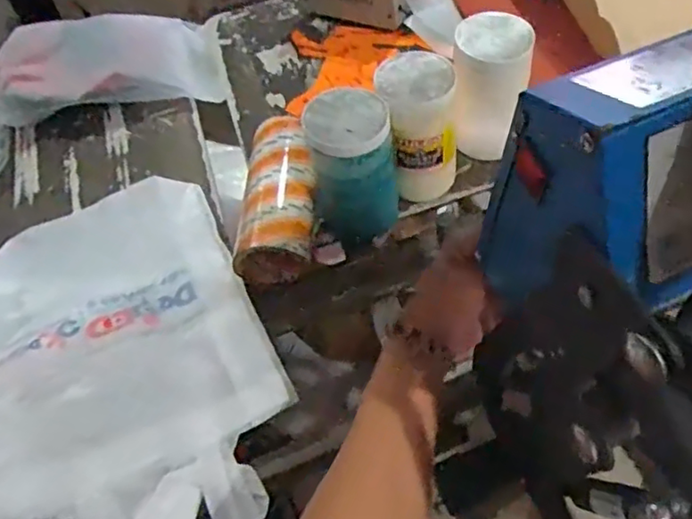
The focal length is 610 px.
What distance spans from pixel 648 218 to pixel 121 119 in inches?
32.25

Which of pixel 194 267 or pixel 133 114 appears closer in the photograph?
pixel 194 267

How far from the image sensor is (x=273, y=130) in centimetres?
76.3

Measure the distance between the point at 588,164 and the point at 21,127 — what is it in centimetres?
87.5

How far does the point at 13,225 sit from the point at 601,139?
0.845 m

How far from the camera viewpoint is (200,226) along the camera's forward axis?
0.777 m

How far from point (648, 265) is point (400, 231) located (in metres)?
0.488

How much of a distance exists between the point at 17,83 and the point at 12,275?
1.009 feet

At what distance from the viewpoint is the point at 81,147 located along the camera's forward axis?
90.6 cm

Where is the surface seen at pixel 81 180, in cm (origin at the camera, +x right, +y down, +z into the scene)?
(-36.4, -11.2, 87.2)

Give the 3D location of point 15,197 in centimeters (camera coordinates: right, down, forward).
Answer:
(-44.7, -8.7, 86.5)

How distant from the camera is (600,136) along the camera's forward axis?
23.5 cm

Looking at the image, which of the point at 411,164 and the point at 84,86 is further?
the point at 84,86

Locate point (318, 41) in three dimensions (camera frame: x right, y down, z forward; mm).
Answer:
(-44, -353, 962)

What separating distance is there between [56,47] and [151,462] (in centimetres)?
65.9

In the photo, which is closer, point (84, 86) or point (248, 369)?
point (248, 369)

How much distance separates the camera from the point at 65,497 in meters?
0.582

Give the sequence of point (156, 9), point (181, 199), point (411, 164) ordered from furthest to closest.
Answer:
1. point (156, 9)
2. point (181, 199)
3. point (411, 164)

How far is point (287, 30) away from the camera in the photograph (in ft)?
3.289

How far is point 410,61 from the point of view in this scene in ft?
2.224

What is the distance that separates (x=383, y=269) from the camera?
770 millimetres

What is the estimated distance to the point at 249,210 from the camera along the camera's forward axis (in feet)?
2.315

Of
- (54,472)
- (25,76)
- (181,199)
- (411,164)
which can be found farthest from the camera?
(25,76)
